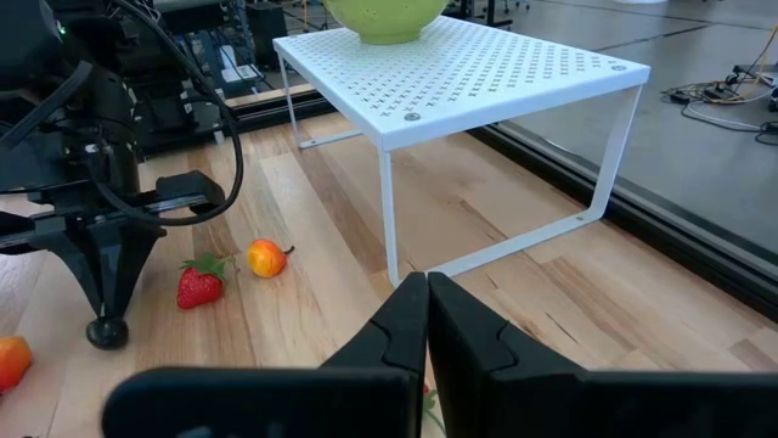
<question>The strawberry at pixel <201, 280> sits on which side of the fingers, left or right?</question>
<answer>Left</answer>
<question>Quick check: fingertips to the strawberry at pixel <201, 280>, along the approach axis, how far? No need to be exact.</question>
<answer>17 centimeters</answer>
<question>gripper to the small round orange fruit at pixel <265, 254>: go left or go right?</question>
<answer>Left</answer>
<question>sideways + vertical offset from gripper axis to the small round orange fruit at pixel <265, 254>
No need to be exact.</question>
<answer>Left by 12 centimeters, then down by 9 centimeters</answer>
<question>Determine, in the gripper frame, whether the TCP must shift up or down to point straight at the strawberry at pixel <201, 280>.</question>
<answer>Down</answer>
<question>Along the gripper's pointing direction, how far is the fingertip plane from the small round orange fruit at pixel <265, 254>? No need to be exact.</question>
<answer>20 centimeters</answer>
